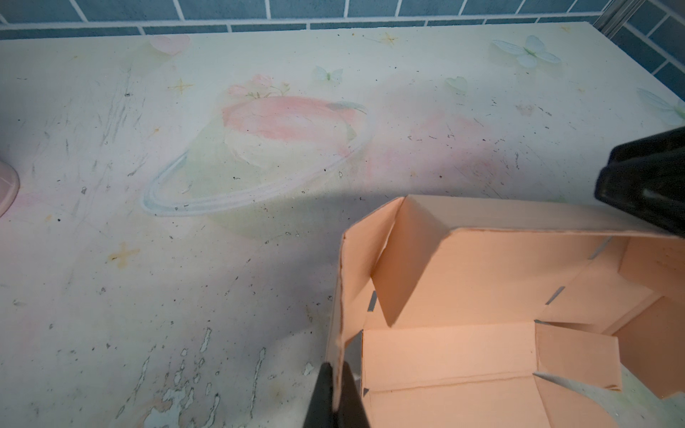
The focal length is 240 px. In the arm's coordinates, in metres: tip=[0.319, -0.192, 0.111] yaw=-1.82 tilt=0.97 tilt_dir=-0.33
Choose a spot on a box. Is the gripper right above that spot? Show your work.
Box: pixel (448, 342)
Going straight down, the gripper lands at: (335, 365)
Offset right in the picture ≈ 0.098 m
Offset up in the picture ≈ 0.016 m
Picture right, in the arm's axes = (cos(yaw), sin(yaw)) = (cos(-1.82), sin(-1.82)) = (-0.247, -0.969)
Picture up, in the arm's axes = (-sin(yaw), cos(yaw)) = (0.969, -0.247)
Move = offset right · picture right + offset up · picture up = 0.098 · (-0.247, -0.969) + 0.016 · (0.969, -0.247) = (-0.009, -0.099) m
Goal = tip + move = (0.319, -0.192) + (-0.009, -0.099) = (0.310, -0.291) m
Distance to move = √((-0.009)² + (-0.099)²) = 0.099 m
Lined up (within 0.02 m)? 0.099 ≥ 0.02, so no
